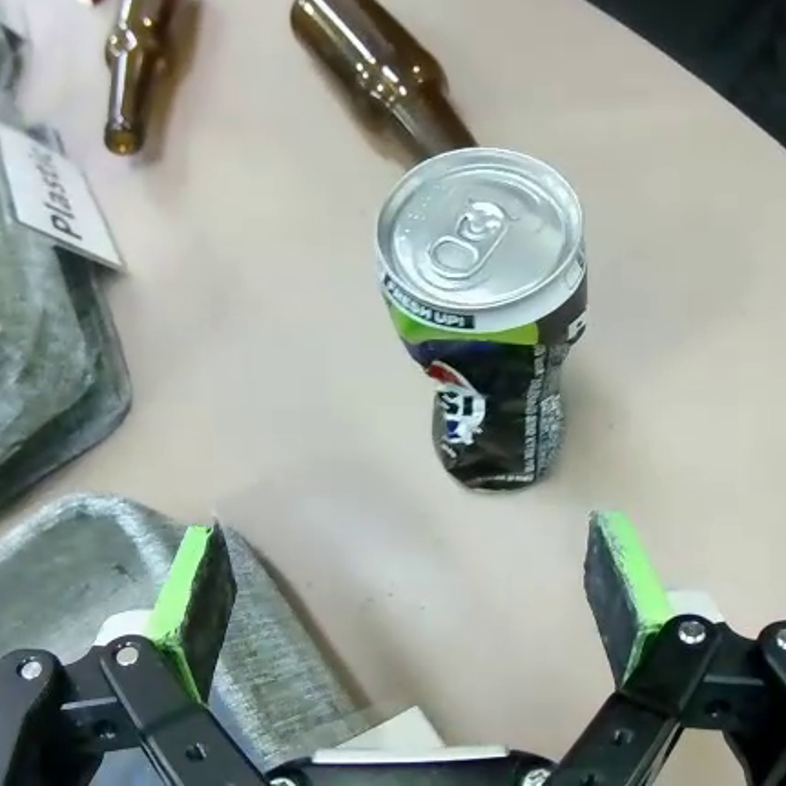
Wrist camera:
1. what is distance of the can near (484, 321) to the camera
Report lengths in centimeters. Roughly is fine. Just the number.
16
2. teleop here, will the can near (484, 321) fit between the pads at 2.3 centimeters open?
No.
